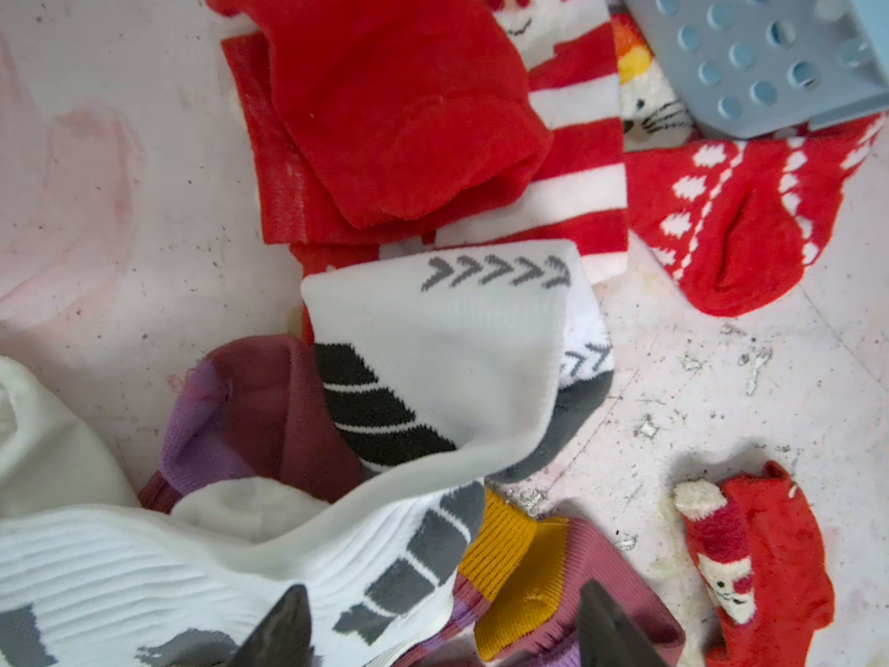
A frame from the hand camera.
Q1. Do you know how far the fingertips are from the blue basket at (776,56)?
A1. roughly 185 millimeters

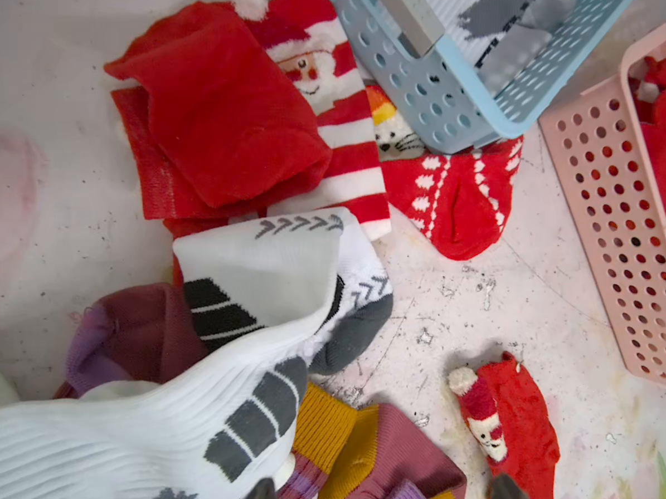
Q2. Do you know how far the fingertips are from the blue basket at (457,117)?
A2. roughly 202 millimeters

